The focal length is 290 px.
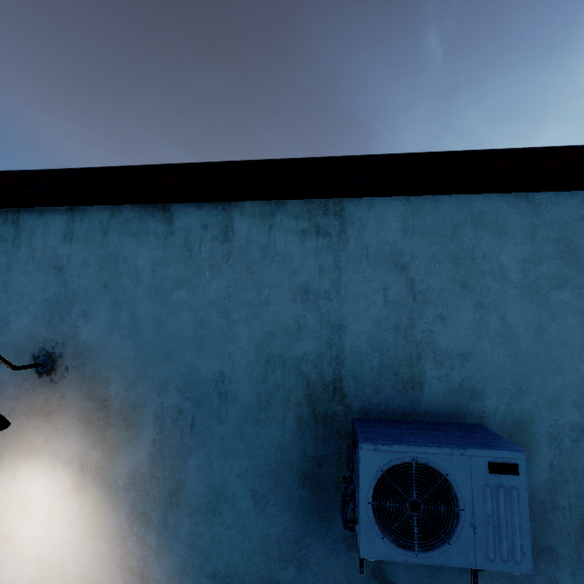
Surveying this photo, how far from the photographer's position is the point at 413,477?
1422mm

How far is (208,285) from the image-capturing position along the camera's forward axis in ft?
6.80

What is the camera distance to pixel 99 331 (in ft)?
6.95

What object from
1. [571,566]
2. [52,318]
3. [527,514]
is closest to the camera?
[527,514]

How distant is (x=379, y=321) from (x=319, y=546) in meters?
1.45

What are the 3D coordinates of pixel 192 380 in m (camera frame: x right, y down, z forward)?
(-0.68, 0.61, 2.01)

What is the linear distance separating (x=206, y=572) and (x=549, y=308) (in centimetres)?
275

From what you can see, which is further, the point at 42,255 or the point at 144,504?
the point at 42,255

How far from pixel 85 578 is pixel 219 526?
3.25 feet

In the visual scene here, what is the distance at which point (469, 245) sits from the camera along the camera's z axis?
6.29 feet

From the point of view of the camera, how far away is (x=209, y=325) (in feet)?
6.70

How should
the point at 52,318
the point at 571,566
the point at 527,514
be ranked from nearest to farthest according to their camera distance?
the point at 527,514 → the point at 571,566 → the point at 52,318

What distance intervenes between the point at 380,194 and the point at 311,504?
6.77 feet

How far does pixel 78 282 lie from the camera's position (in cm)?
218

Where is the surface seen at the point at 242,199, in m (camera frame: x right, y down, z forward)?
(-0.35, -0.66, 2.08)

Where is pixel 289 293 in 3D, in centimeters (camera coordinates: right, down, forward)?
(-2, 1, 201)

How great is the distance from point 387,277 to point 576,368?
124 centimetres

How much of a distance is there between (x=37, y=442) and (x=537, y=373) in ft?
11.1

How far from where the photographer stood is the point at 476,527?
138 centimetres

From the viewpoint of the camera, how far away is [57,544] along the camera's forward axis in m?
1.99

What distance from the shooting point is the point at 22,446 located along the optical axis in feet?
6.85

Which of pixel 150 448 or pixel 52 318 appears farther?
pixel 52 318

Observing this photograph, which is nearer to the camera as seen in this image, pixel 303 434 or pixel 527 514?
pixel 527 514
